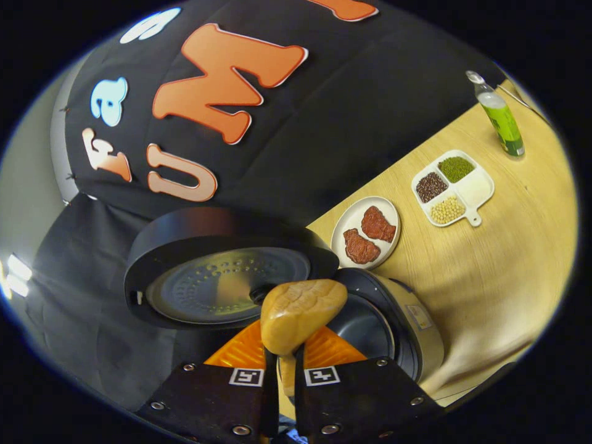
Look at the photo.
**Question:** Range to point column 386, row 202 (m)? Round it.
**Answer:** 0.45 m.

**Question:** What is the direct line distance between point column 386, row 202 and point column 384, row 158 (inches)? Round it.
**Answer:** 7 in.

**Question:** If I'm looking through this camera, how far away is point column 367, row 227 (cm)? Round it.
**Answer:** 48 cm.

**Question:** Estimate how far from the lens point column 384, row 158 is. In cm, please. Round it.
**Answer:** 52 cm.

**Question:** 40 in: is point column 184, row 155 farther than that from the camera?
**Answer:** No.

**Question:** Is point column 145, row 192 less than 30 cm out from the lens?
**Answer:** No.

